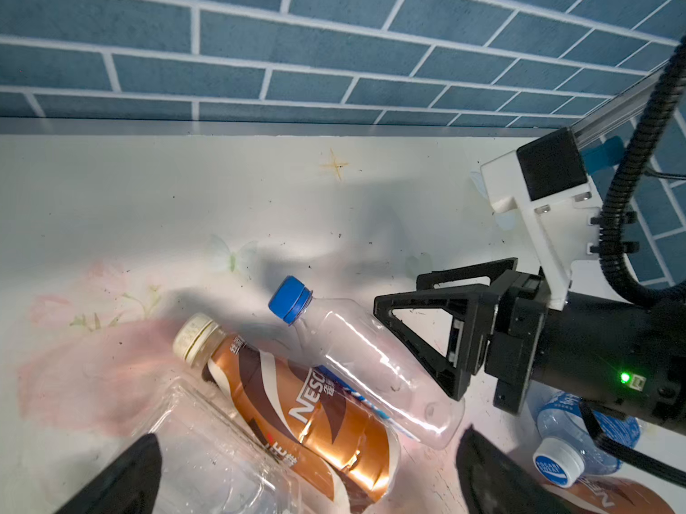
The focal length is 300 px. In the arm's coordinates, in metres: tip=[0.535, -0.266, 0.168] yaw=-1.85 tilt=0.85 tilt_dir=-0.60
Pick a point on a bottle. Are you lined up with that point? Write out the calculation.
Bottle: at (566, 457)
Spot straight below the gripper: (244, 413)
Offset right in the picture ~ 0.284 m
Offset up in the picture ~ -0.043 m
Picture right, in the arm's axes = (cos(yaw), sin(yaw)) = (cos(-1.85), sin(-1.85)) = (-0.276, -0.961)
Picture up, in the arm's axes = (-sin(yaw), cos(yaw)) = (0.961, -0.276)
Move = offset right * picture right + offset up * picture up = 0.284 * (-0.276, -0.961) + (-0.043) * (0.961, -0.276) = (-0.120, -0.261) m
New position = tip + move = (0.535, -0.266) + (-0.120, -0.261) = (0.415, -0.527) m
Length of the move = sqrt((-0.120)**2 + (-0.261)**2) = 0.287 m
Lined up (within 0.02 m)? 0.287 >= 0.02, so no
